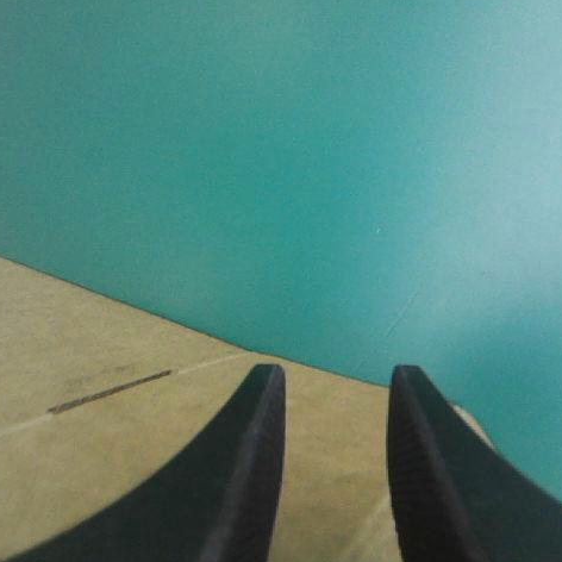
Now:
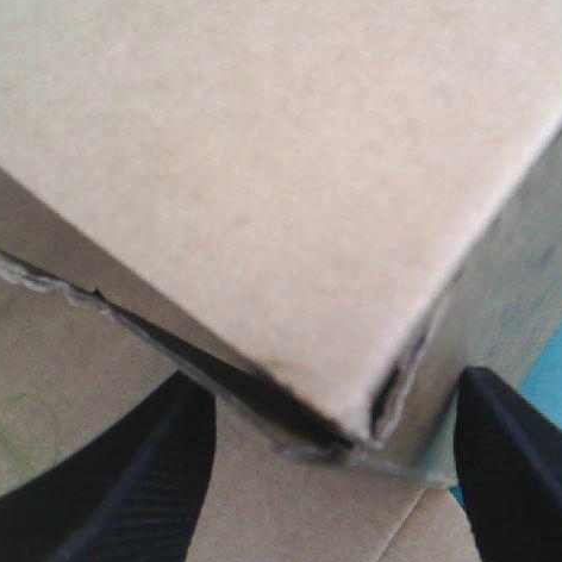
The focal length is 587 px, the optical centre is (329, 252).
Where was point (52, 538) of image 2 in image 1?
on the gripper
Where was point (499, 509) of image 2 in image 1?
on the gripper
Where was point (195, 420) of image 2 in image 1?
on the gripper
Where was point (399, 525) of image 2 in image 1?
out of view
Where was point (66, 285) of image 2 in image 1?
out of view
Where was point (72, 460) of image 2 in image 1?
on the gripper
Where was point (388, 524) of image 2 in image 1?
out of view
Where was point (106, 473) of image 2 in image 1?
on the gripper
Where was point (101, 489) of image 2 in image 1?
on the gripper
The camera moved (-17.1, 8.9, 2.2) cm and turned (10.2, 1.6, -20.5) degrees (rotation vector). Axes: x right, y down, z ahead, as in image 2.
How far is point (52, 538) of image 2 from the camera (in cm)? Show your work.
Match in image 1: it moves with the camera, so can't triangulate
Depth ≈ 6.2 cm
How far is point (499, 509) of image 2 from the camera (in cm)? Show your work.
Match in image 1: it moves with the camera, so can't triangulate
Depth ≈ 9.7 cm
